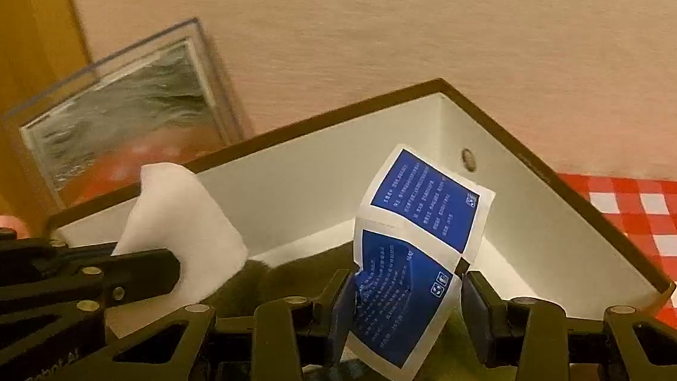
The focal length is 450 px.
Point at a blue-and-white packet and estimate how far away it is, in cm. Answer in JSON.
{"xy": [421, 218], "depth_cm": 15.4}
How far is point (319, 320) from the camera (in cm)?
9.8
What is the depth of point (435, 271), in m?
0.147
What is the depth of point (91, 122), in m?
0.335
